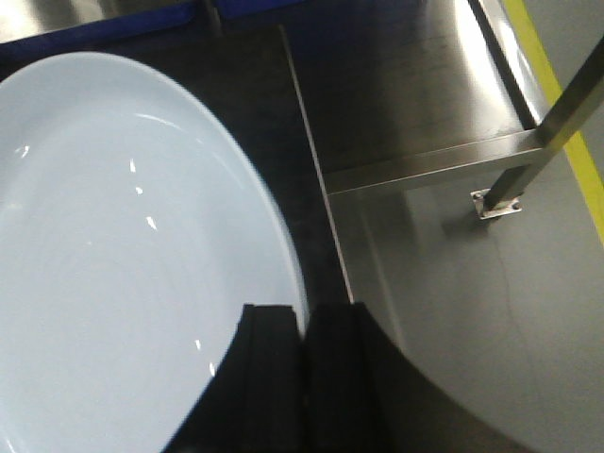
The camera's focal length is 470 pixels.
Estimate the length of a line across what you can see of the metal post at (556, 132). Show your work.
Actual size ≈ 4.8 cm
Endpoints: (542, 122), (566, 140)
Size in pixels = sqrt((566 - 542)^2 + (140 - 122)^2) = 30 px
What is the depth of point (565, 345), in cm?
102.5
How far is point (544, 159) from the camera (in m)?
0.820
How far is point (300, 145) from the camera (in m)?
0.368
